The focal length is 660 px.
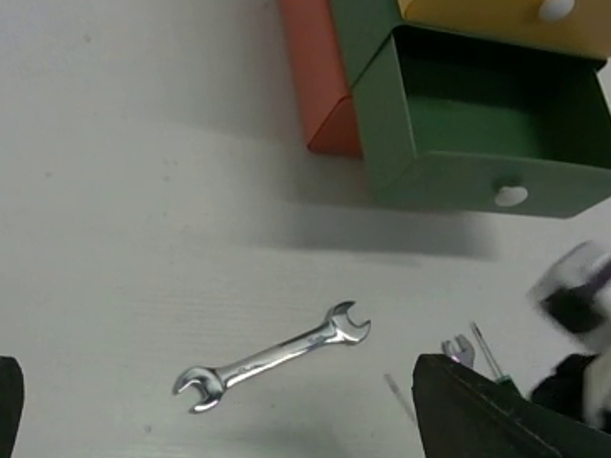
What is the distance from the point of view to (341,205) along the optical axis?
1.719 feet

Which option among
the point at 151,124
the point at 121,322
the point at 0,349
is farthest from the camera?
the point at 151,124

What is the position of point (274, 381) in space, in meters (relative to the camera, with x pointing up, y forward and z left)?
(-0.102, 0.430, 0.021)

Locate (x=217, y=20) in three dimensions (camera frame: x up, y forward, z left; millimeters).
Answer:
(172, 559, 75)

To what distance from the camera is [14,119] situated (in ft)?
1.433

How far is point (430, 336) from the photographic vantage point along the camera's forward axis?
0.501m

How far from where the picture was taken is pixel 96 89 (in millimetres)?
476

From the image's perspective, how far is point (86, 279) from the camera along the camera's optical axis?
0.406m

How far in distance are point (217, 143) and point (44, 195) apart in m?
0.138

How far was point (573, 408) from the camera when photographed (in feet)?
0.983

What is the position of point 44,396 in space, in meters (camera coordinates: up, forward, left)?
(-0.097, 0.362, 0.152)

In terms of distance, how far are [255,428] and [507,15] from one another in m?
0.308

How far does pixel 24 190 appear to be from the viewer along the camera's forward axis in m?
0.417

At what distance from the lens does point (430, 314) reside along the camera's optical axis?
0.511 m

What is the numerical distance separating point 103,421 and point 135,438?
2.1 cm

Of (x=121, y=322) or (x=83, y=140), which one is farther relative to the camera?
(x=83, y=140)

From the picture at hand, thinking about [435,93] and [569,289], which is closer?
[569,289]

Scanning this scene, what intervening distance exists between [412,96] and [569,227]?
229mm

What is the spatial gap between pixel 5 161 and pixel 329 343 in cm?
25.1

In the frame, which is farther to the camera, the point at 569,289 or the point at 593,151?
the point at 593,151

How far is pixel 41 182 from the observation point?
1.391 feet

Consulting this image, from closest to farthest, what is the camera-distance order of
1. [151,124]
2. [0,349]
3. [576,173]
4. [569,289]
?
[569,289] < [0,349] < [576,173] < [151,124]

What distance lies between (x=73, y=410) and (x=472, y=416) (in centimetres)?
30.9
